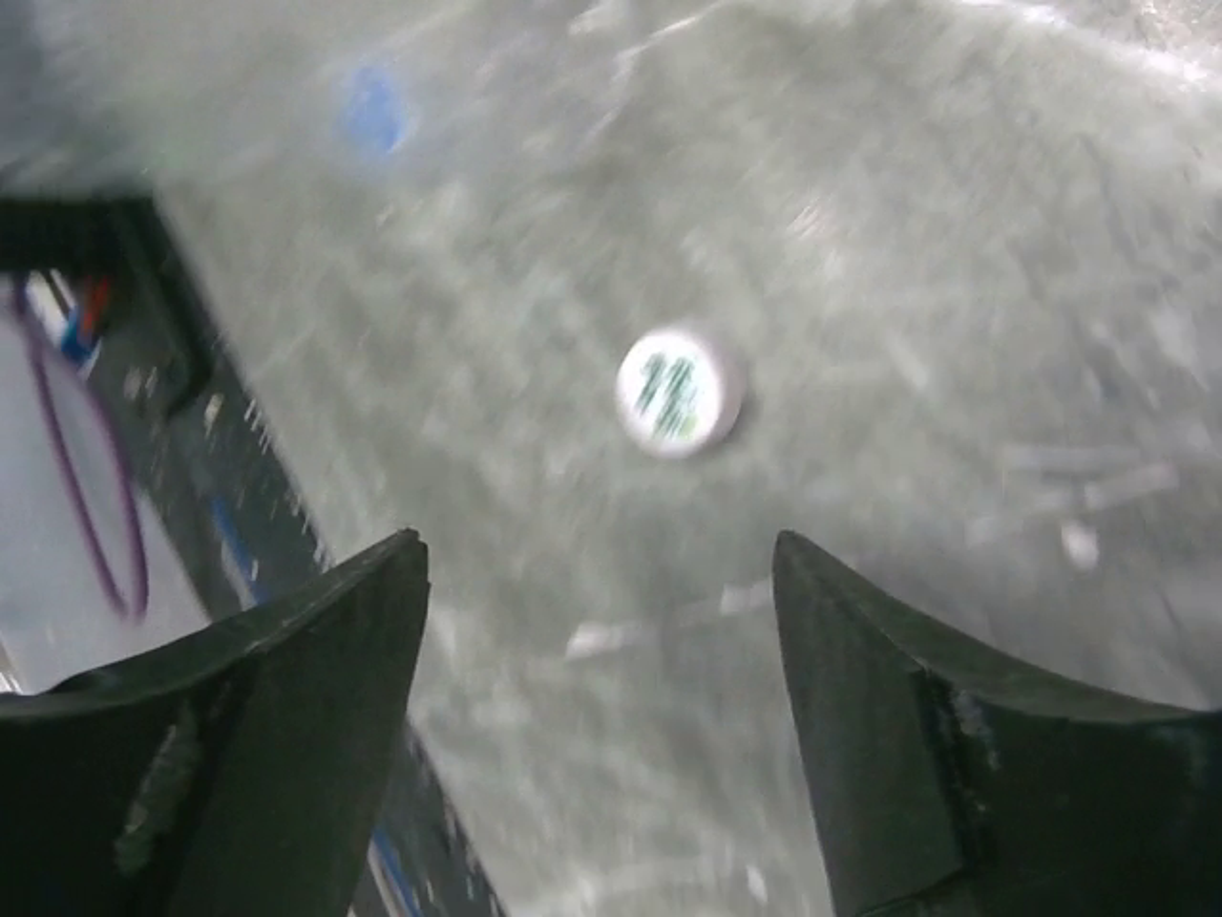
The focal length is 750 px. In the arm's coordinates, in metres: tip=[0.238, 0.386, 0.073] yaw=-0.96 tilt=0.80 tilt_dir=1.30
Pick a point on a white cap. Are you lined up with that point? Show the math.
White cap: pixel (680, 383)
Going straight down, the gripper lands at: (723, 476)
Offset right in the picture ≈ -0.008 m
Offset up in the picture ≈ 0.025 m
Picture right, in the arm's axes = (cos(yaw), sin(yaw)) = (cos(-0.96), sin(-0.96)) = (0.574, -0.819)
Picture up, in the arm's axes = (-sin(yaw), cos(yaw)) = (0.819, 0.574)
Move = offset right × picture right + offset up × picture up = -0.008 × (0.574, -0.819) + 0.025 × (0.819, 0.574) = (0.016, 0.021) m
Goal = tip + move = (0.238, 0.386) + (0.016, 0.021) = (0.254, 0.407) m
Distance to move = √(0.016² + 0.021²) = 0.026 m
Lined up (within 0.02 m)? 0.026 ≥ 0.02, so no
